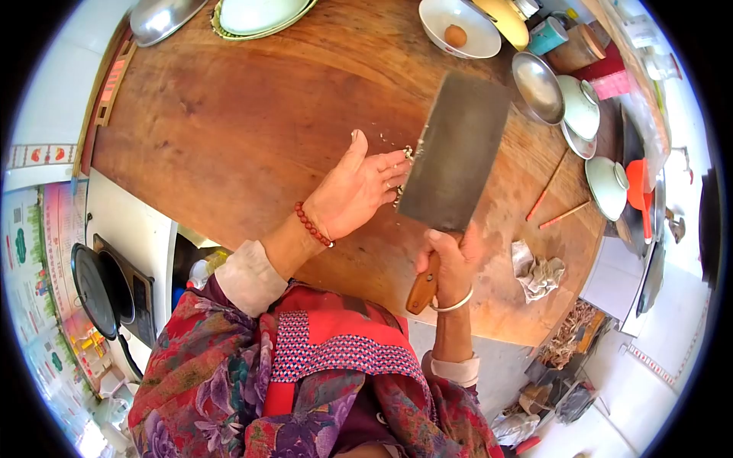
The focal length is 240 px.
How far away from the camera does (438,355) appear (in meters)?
0.285

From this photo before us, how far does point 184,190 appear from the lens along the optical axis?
36.5 cm

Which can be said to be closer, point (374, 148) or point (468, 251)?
point (468, 251)

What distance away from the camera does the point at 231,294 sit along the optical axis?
228mm

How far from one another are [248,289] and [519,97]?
487 millimetres

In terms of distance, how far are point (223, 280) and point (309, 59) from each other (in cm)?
36.9

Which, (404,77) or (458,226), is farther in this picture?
(404,77)

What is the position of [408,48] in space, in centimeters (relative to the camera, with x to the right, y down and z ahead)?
(8.5, -32.0, 32.1)

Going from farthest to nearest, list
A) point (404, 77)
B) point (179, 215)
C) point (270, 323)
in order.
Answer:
point (179, 215) → point (404, 77) → point (270, 323)

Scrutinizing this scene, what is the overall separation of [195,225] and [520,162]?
653 millimetres

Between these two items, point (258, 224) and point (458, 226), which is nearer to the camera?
point (458, 226)

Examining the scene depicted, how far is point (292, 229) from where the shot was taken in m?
0.249

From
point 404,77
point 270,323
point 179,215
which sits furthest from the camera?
point 179,215

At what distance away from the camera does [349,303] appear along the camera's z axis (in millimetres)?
359

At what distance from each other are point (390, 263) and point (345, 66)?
1.156ft

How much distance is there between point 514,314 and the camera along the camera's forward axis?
454 millimetres

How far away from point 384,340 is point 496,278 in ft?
1.061

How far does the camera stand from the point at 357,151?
0.758 ft

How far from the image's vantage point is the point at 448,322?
0.273 m

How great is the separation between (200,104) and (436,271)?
1.616 feet

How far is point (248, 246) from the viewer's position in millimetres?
257

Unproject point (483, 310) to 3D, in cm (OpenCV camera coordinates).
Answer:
(27.1, 18.2, 44.4)

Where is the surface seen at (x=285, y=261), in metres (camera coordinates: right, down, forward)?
(-0.083, 0.036, 0.251)
